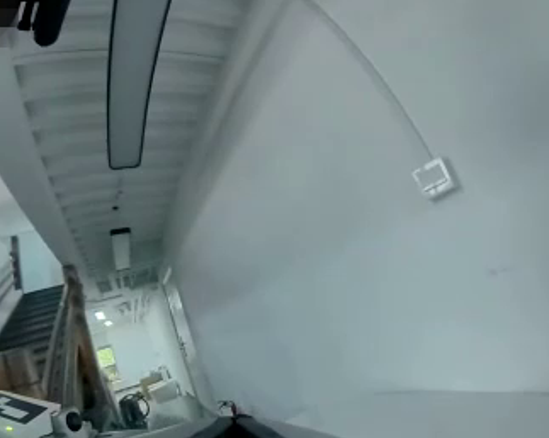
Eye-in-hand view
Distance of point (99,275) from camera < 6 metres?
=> yes
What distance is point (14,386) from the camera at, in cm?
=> Depth: 52 centimetres.
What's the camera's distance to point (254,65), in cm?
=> Roughly 123 centimetres from the viewpoint.
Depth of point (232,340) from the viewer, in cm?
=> I'd say 180 centimetres.
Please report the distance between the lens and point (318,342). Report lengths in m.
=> Roughly 1.04 metres.
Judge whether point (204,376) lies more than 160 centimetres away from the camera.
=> yes
